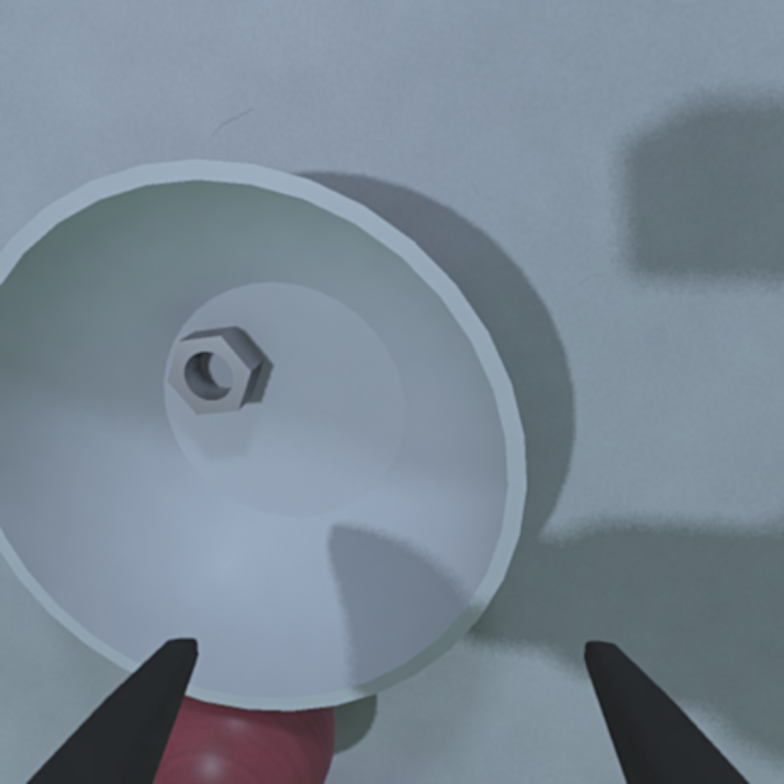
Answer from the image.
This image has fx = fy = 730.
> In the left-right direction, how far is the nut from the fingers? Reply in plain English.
My estimate is 4.1 cm left.
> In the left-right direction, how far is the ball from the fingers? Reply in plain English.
My estimate is 2.9 cm left.
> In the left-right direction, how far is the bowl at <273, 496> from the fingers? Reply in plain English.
My estimate is 2.7 cm left.
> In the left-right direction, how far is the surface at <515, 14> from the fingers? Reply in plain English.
My estimate is 2.2 cm right.
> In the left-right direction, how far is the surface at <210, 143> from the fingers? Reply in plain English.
My estimate is 3.6 cm left.
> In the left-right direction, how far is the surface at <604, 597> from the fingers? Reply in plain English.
My estimate is 4.8 cm right.
